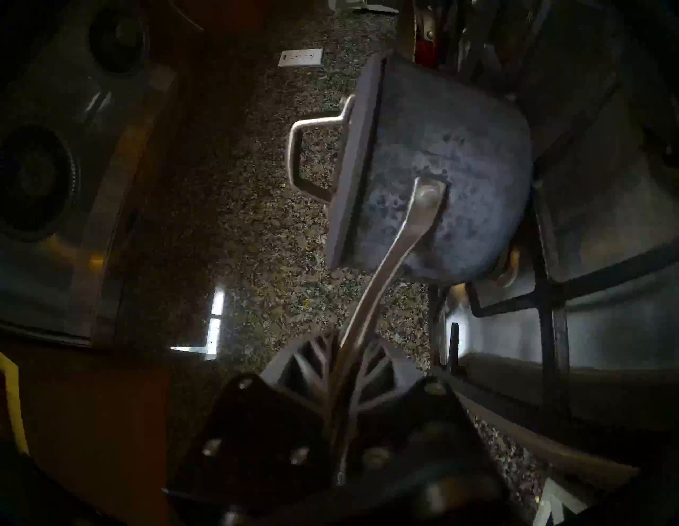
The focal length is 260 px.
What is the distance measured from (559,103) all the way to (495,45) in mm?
105

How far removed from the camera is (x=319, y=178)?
0.505 meters

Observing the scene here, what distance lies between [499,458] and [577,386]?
150mm

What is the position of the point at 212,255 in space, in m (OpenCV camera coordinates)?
(-0.239, -0.016, 0.474)

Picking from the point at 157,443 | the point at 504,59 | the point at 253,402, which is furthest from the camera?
the point at 157,443

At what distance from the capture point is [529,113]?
144 millimetres

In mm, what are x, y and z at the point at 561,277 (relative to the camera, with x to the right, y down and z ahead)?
(121, 7, 124)

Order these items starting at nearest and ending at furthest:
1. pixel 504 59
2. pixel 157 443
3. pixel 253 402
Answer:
pixel 253 402, pixel 504 59, pixel 157 443

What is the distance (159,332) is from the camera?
1.442 ft

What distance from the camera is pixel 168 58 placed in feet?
1.816

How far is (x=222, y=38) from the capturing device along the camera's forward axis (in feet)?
2.194

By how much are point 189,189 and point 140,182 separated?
0.359 ft

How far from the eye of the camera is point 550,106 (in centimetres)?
12.4

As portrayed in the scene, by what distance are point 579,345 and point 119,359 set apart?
0.622 m

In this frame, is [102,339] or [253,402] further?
[102,339]

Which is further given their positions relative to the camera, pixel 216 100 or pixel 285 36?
pixel 285 36

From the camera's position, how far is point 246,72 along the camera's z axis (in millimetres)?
609

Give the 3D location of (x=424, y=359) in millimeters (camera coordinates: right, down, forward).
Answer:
(138, 152, 402)

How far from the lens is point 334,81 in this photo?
0.579 meters

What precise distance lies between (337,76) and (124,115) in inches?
19.92

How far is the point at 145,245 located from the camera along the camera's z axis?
488 millimetres

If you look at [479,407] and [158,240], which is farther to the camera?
[158,240]

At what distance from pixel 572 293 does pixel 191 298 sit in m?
0.519
